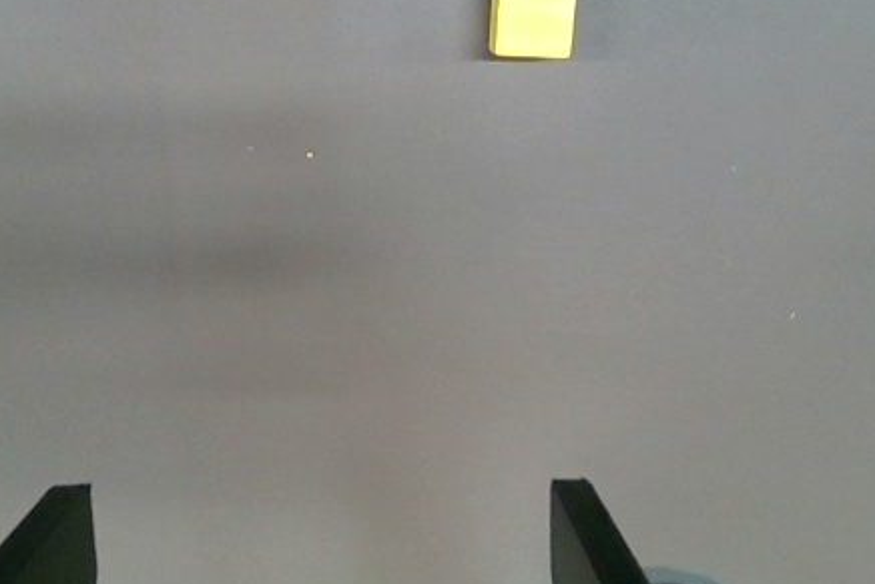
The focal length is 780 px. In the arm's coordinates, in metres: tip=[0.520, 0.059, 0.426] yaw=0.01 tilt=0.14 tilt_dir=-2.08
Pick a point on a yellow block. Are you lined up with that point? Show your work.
Yellow block: pixel (532, 11)
Where the gripper would land: (395, 155)
Gap right in the image ≈ 0.093 m
Gap up in the image ≈ 0.104 m
Image right, in the arm's axes = (cos(yaw), sin(yaw)) = (cos(0.01), sin(0.01)) = (1.000, 0.010)
Image up, in the arm's axes = (-sin(yaw), cos(yaw)) = (-0.010, 1.000)
Move = gap right * image right + gap up * image up = 0.093 * (1.000, 0.010) + 0.104 * (-0.010, 1.000) = (0.092, 0.105) m
New position = tip + move = (0.520, 0.059) + (0.092, 0.105) = (0.612, 0.164) m
Length of the move = sqrt(0.092^2 + 0.105^2) = 0.140 m
Lined up (within 0.02 m)? 0.140 >= 0.02, so no
